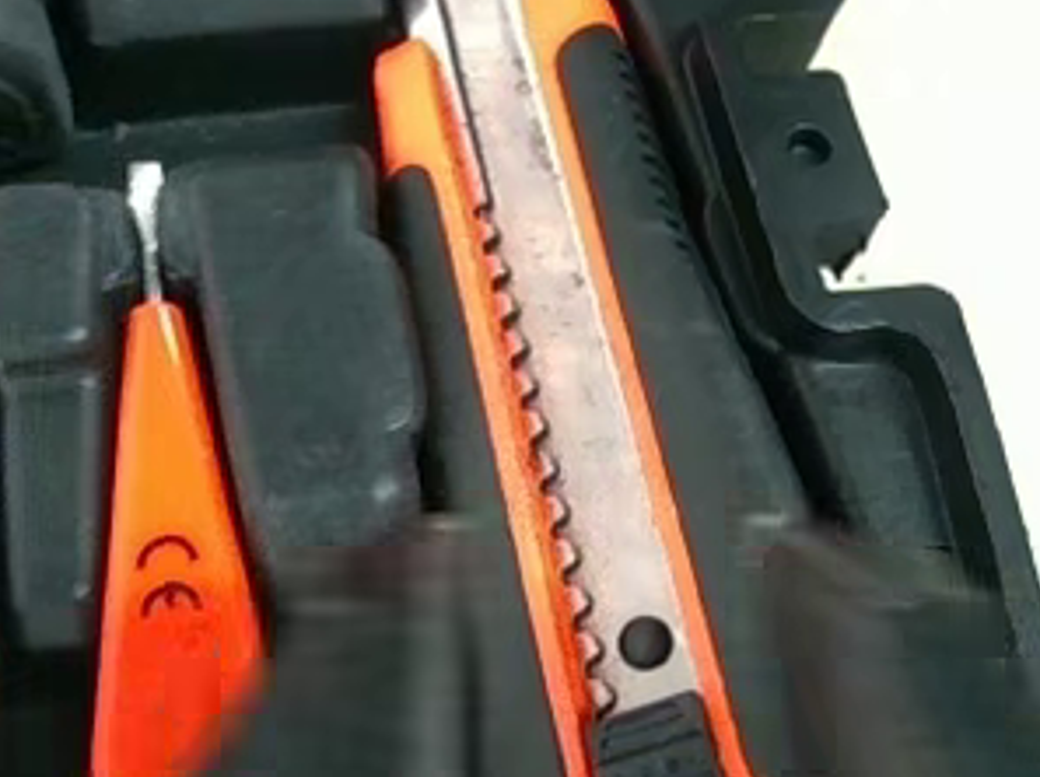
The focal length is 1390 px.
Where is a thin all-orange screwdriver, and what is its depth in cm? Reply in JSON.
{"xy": [173, 596], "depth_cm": 12.9}
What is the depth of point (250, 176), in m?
0.14
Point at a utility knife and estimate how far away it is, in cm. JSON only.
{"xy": [590, 456], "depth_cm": 14.0}
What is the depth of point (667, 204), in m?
0.15
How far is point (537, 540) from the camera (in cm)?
13.5
